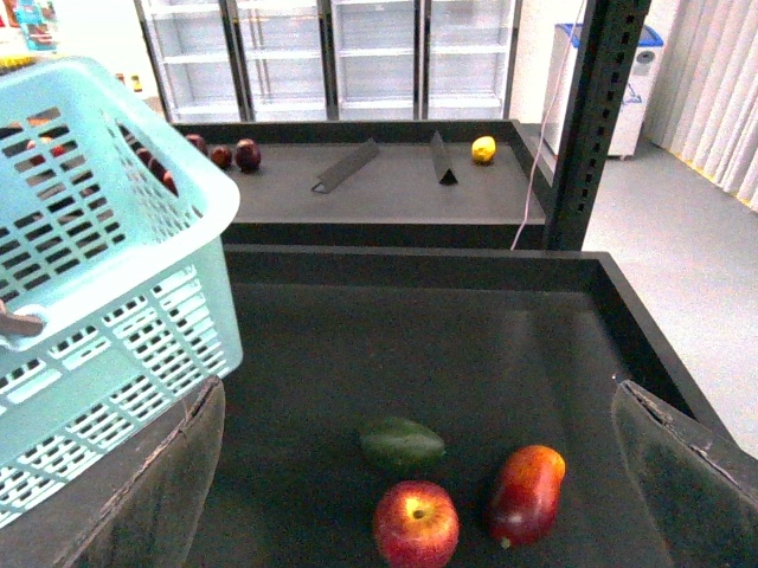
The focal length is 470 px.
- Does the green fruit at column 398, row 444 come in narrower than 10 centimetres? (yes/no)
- yes
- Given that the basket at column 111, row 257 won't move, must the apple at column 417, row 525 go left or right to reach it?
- left
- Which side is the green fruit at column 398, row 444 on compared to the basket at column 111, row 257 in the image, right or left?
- right
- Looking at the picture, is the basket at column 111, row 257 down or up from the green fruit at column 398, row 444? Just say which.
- up
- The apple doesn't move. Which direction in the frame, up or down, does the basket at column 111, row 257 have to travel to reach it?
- down
